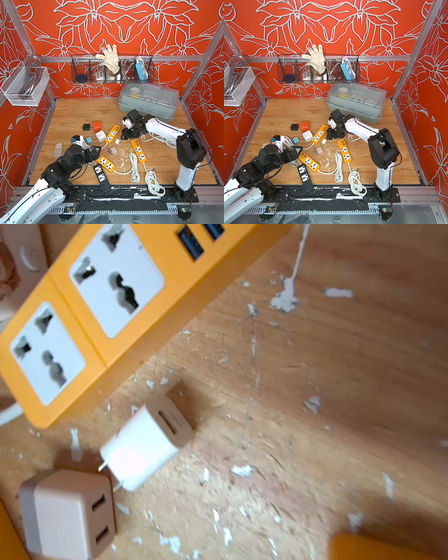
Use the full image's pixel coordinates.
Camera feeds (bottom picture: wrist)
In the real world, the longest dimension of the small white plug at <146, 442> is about four centimetres.
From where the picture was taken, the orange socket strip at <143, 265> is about twelve centimetres away.
